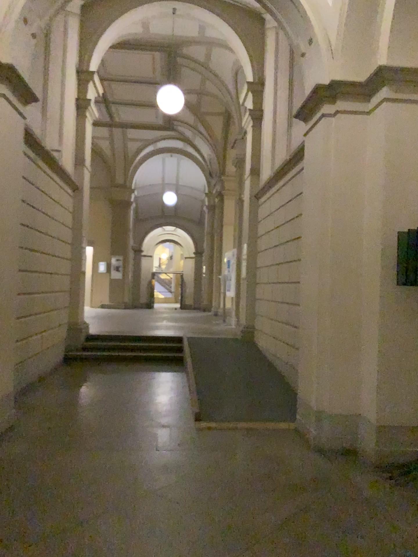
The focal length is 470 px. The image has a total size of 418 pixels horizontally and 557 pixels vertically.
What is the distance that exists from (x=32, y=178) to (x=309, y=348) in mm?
3202

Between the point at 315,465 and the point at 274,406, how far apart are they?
4.79 ft

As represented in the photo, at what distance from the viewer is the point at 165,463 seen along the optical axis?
136 inches

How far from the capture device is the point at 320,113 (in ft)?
13.6

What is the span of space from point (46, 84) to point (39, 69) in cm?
24

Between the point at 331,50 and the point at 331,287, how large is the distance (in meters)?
2.04

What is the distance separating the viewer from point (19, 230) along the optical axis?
14.3 feet

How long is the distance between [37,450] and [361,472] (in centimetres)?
246

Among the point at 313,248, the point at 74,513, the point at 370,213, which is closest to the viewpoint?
the point at 74,513

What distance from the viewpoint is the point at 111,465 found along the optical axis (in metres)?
3.36

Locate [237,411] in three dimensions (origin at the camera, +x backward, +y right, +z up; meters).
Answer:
(-4.78, 0.30, -1.43)

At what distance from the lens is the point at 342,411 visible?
386 centimetres

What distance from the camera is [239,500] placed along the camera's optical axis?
2906mm

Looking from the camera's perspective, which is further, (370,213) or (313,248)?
(313,248)

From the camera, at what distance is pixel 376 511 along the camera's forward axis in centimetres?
285

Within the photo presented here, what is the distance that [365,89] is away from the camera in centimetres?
377

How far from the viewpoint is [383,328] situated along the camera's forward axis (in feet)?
11.7

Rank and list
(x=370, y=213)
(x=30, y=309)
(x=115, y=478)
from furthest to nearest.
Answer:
(x=30, y=309) → (x=370, y=213) → (x=115, y=478)

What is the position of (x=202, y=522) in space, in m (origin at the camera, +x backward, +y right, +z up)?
(-2.63, -0.03, -1.41)

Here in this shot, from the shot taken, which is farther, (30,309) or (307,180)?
(30,309)

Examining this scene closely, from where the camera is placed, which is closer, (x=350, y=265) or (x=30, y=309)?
(x=350, y=265)

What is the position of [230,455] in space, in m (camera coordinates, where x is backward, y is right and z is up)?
(-3.67, 0.18, -1.44)

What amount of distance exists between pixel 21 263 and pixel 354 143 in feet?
10.6
